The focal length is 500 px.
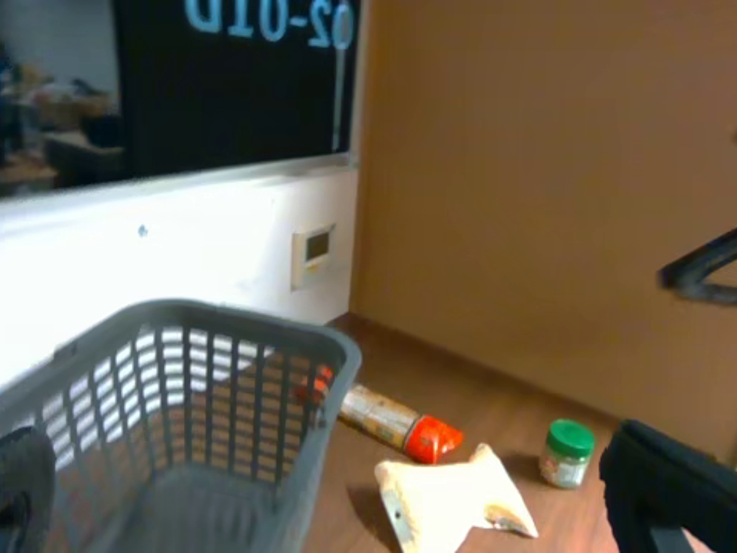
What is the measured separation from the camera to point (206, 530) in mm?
610

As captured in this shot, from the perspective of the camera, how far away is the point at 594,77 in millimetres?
861

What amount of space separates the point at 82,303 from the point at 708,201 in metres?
0.970

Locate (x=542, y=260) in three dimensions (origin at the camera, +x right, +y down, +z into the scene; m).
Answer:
(0.340, -0.032, 0.987)

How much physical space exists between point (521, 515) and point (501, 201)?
0.576 m

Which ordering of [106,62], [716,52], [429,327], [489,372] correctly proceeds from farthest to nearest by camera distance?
[429,327] → [489,372] → [716,52] → [106,62]

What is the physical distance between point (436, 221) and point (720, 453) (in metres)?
0.673

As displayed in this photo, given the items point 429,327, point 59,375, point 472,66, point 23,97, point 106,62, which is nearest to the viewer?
point 59,375

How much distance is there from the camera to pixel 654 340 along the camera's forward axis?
0.911 m

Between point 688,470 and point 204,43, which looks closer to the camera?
point 688,470

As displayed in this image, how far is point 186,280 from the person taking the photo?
82.8 centimetres

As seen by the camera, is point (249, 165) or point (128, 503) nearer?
point (128, 503)

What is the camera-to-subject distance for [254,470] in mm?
676

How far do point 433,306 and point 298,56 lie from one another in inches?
23.79

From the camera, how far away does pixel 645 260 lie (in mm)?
886

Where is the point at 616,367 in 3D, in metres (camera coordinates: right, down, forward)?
(0.470, 0.174, 0.960)

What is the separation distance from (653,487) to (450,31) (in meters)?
1.042

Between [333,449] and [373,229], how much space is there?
21.84 inches

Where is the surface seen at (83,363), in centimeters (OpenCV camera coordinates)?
(-30.3, 9.2, 51.6)

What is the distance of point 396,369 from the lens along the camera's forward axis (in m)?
1.055

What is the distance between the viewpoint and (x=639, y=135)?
2.776 ft

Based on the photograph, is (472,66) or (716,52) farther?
(472,66)

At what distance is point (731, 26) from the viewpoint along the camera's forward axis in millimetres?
748
